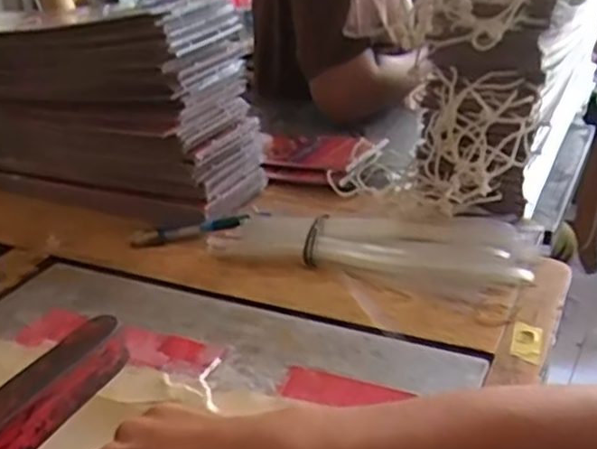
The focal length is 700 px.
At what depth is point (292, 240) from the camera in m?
0.659

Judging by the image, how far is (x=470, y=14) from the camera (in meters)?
0.618

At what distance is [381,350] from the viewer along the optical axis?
52.1 centimetres

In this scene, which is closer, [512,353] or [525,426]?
[525,426]

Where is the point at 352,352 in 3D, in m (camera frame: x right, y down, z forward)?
(0.040, 0.095, 0.520)

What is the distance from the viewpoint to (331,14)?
3.400ft

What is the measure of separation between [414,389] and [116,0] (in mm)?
2050

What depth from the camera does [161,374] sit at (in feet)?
1.658

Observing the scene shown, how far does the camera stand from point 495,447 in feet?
1.145

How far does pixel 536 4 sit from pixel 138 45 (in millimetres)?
376

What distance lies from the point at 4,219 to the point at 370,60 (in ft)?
1.826

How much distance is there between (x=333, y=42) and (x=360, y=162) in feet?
0.890

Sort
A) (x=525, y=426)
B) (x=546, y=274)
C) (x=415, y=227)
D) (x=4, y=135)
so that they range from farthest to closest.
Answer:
(x=4, y=135), (x=415, y=227), (x=546, y=274), (x=525, y=426)

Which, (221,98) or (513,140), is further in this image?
(221,98)

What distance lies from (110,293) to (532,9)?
0.461 m

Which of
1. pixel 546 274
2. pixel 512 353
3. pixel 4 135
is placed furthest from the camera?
pixel 4 135

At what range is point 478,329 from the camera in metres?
0.539

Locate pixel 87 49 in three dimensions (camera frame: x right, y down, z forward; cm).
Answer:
(-21.7, -18.0, 72.3)

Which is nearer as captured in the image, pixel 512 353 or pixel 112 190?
pixel 512 353

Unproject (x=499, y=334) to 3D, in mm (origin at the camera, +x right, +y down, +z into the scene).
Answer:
(152, 84, 528)

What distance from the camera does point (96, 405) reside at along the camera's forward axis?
1.574ft

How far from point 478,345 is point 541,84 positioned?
0.283 metres

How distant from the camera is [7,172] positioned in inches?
34.12
